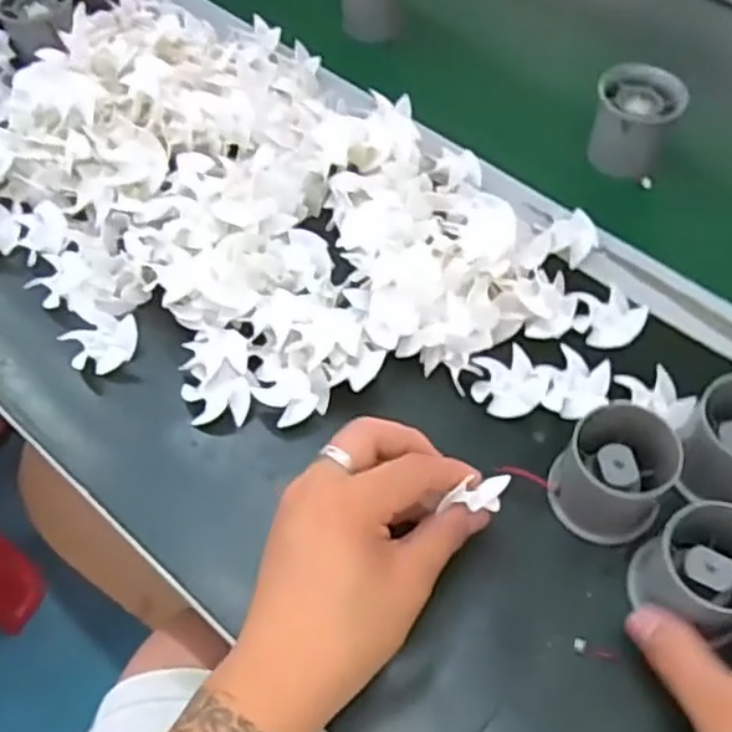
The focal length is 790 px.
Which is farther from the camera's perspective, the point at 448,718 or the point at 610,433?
the point at 610,433

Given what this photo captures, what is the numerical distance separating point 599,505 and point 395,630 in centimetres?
12.1

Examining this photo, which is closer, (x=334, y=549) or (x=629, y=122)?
(x=334, y=549)

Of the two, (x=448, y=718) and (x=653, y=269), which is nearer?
(x=448, y=718)

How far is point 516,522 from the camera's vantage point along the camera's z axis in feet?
1.342

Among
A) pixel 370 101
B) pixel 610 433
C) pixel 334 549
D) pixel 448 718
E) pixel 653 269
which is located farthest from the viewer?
pixel 370 101

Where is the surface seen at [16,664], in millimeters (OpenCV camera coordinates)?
(-501, 430, 1117)

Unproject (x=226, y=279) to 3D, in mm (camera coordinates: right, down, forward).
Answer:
(-78, -48, 447)

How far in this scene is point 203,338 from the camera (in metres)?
0.455

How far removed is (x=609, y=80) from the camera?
1.734 ft

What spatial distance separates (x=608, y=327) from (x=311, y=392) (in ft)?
0.581

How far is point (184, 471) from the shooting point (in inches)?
29.76

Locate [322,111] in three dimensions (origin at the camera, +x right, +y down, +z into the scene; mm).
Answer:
(-28, -168, 533)

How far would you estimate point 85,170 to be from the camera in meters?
0.497

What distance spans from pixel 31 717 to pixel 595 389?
105.4 centimetres

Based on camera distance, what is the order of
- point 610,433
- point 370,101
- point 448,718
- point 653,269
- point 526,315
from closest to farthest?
point 448,718
point 610,433
point 526,315
point 653,269
point 370,101

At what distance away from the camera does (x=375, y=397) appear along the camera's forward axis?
1.479 feet

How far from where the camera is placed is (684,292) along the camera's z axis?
19.24 inches

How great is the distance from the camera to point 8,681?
1112mm

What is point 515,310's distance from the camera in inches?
17.70

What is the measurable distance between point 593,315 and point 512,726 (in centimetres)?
23.4

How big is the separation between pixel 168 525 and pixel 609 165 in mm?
508

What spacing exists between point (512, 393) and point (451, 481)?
0.330ft
